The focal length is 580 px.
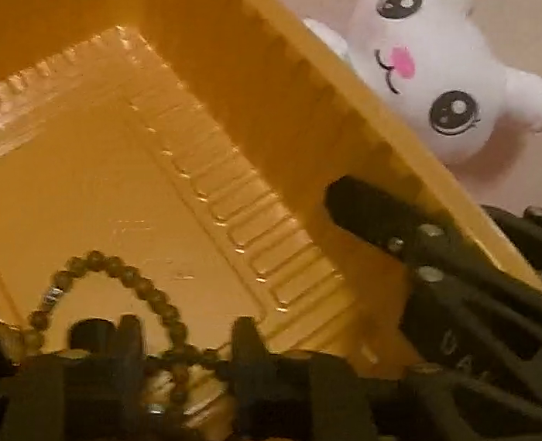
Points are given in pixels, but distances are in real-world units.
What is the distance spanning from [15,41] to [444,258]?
0.217 m

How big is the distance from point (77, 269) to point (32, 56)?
114mm

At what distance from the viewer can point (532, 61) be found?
14.17 inches

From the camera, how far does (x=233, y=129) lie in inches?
10.33

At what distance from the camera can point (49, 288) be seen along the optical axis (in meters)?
0.223

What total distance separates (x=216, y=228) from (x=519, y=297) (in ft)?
0.449

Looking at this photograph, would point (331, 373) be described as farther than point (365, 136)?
No

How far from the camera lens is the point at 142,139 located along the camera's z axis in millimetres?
261

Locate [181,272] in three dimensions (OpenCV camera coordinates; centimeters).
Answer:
(-3.7, 2.2, 23.6)

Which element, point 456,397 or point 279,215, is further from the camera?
point 279,215

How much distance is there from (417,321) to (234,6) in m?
0.149

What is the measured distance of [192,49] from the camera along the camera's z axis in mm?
263

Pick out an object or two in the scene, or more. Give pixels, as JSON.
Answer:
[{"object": "dark brown beaded necklace", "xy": [122, 271]}]

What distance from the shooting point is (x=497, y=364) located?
0.132 m

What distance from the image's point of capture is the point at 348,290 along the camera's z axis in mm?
241

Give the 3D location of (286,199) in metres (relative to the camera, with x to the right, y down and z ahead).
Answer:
(0.007, -0.009, 0.252)

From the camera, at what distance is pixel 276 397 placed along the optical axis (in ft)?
0.318
